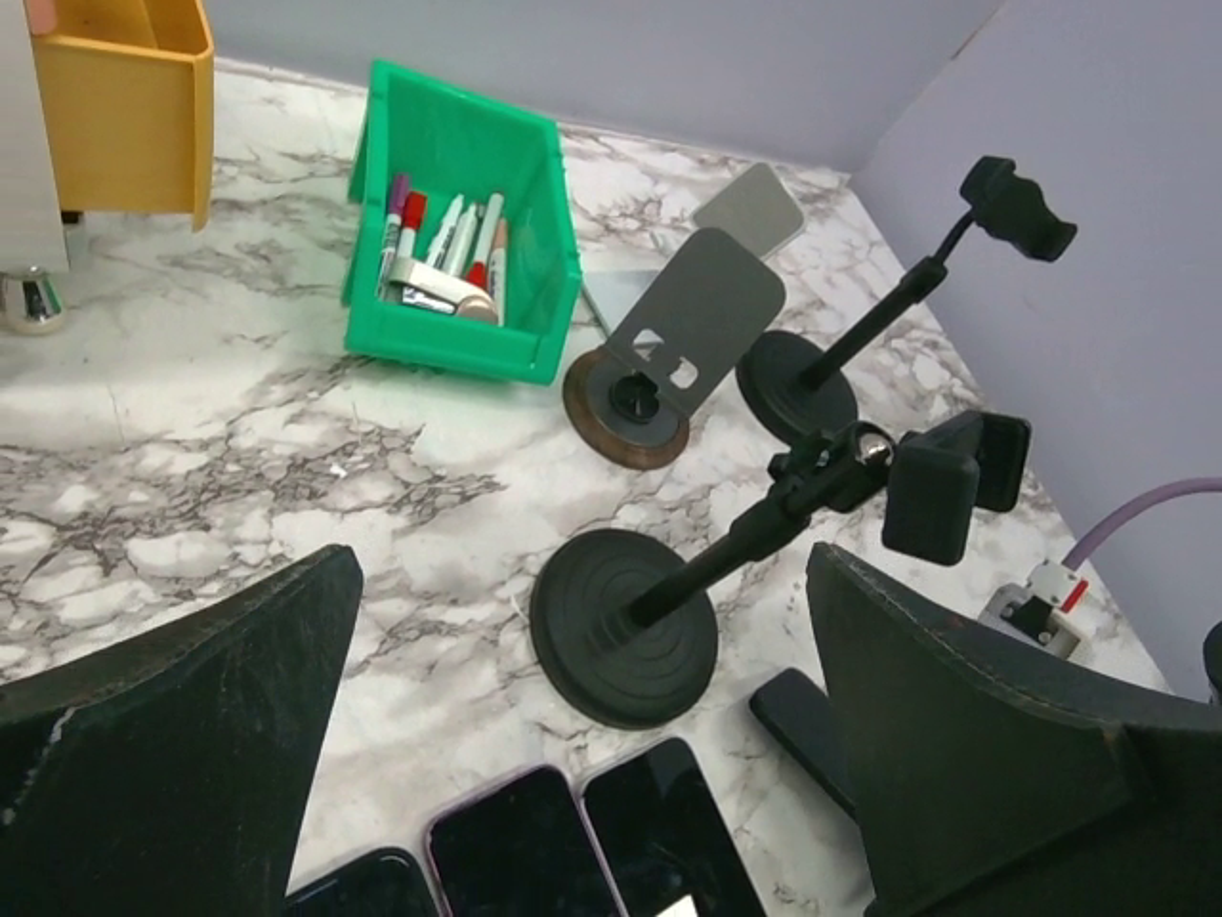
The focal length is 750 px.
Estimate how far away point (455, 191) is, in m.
0.518
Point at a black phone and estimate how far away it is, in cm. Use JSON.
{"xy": [384, 883], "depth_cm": 29.5}
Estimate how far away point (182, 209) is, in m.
0.295
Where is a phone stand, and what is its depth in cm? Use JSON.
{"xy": [795, 390], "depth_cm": 57.9}
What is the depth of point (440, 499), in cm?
40.5
